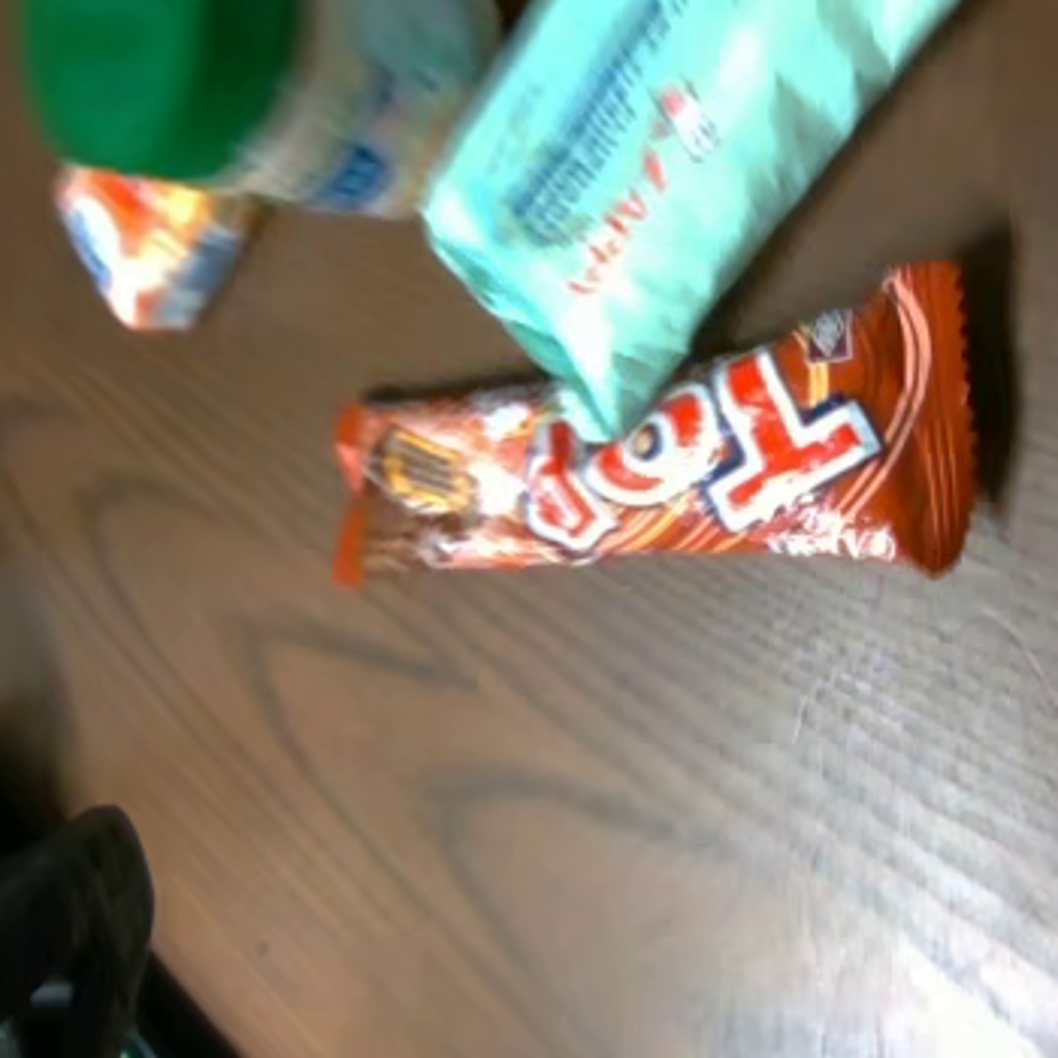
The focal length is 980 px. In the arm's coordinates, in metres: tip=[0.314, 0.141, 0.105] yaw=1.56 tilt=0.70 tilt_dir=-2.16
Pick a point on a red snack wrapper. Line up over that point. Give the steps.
Red snack wrapper: at (793, 454)
Going straight down, the gripper lands at: (957, 660)
Error right in the picture ≈ -0.024 m
Error up in the picture ≈ 0.039 m
Picture right, in the arm's axes = (cos(yaw), sin(yaw)) = (cos(1.56), sin(1.56)) = (0.011, 1.000)
Picture up, in the arm's axes = (-sin(yaw), cos(yaw)) = (-1.000, 0.011)
Move = error right × picture right + error up × picture up = -0.024 × (0.011, 1.000) + 0.039 × (-1.000, 0.011) = (-0.039, -0.024) m
New position = tip + move = (0.314, 0.141) + (-0.039, -0.024) = (0.275, 0.117) m
Length of the move = √((-0.039)² + (-0.024)²) = 0.046 m
Already lined up (within 0.02 m)? 0.046 ≥ 0.02, so no
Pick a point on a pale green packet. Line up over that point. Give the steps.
Pale green packet: at (687, 86)
Going straight down, the gripper lands at: (957, 660)
Error right in the picture ≈ -0.037 m
Error up in the picture ≈ 0.103 m
Picture right, in the arm's axes = (cos(yaw), sin(yaw)) = (cos(1.56), sin(1.56)) = (0.011, 1.000)
Picture up, in the arm's axes = (-sin(yaw), cos(yaw)) = (-1.000, 0.011)
Move = error right × picture right + error up × picture up = -0.037 × (0.011, 1.000) + 0.103 × (-1.000, 0.011) = (-0.103, -0.036) m
New position = tip + move = (0.314, 0.141) + (-0.103, -0.036) = (0.211, 0.105) m
Length of the move = √((-0.103)² + (-0.036)²) = 0.109 m
Already lined up (within 0.02 m)? 0.109 ≥ 0.02, so no
